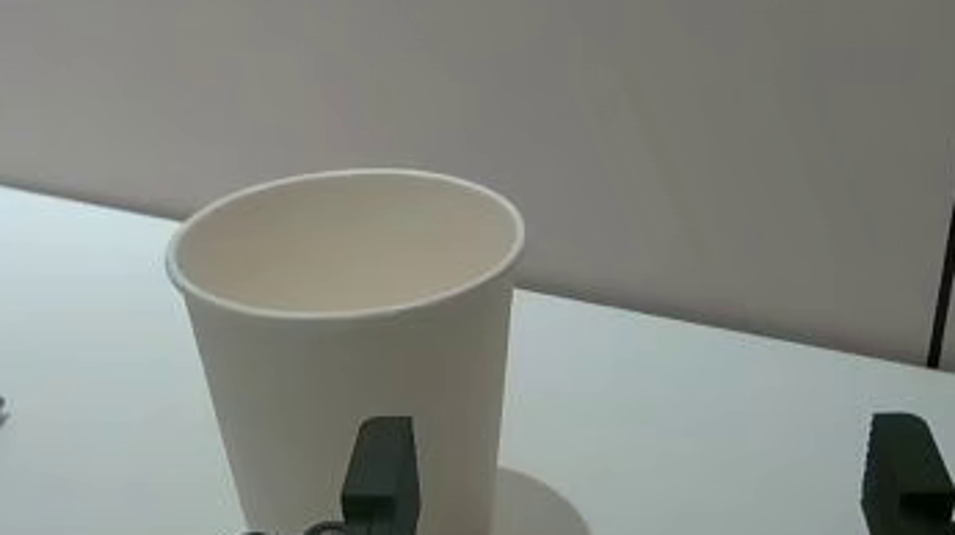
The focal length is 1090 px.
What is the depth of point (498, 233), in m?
0.291
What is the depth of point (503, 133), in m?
0.470
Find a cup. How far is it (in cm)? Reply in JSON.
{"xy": [321, 266], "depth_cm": 31.2}
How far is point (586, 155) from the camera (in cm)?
46.0
